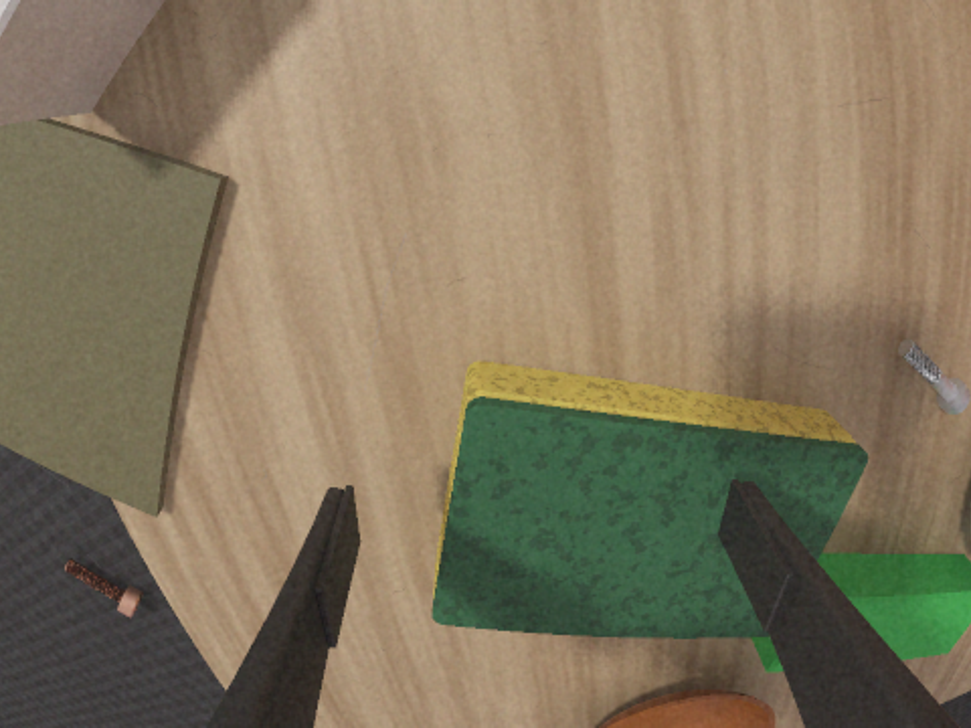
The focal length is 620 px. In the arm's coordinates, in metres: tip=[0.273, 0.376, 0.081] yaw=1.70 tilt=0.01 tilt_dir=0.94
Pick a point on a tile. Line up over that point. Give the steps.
Tile: at (57, 294)
Spot straight below the gripper: (541, 485)
Error right in the picture ≈ -0.133 m
Error up in the picture ≈ 0.043 m
Picture right, in the arm's axes = (cos(yaw), sin(yaw)) = (cos(1.70), sin(1.70)) = (-0.129, 0.992)
Picture up, in the arm's axes = (-sin(yaw), cos(yaw)) = (-0.992, -0.129)
Move = error right * picture right + error up * picture up = -0.133 * (-0.129, 0.992) + 0.043 * (-0.992, -0.129) = (-0.025, -0.137) m
Goal = tip + move = (0.273, 0.376) + (-0.025, -0.137) = (0.248, 0.239) m
Length of the move = sqrt((-0.025)^2 + (-0.137)^2) = 0.139 m
Lined up before the move (within 0.02 m)? 0.139 >= 0.02, so no
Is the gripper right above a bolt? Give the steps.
Bolt: at (949, 389)
Spot straight below the gripper: (541, 485)
Error right in the picture ≈ 0.134 m
Error up in the picture ≈ 0.015 m
Picture right, in the arm's axes = (cos(yaw), sin(yaw)) = (cos(1.70), sin(1.70)) = (-0.129, 0.992)
Picture up, in the arm's axes = (-sin(yaw), cos(yaw)) = (-0.992, -0.129)
Move = error right * picture right + error up * picture up = 0.134 * (-0.129, 0.992) + 0.015 * (-0.992, -0.129) = (-0.032, 0.131) m
Goal = tip + move = (0.273, 0.376) + (-0.032, 0.131) = (0.241, 0.507) m
Length of the move = sqrt((-0.032)^2 + 0.131^2) = 0.135 m
Lined up (within 0.02 m)? 0.135 >= 0.02, so no
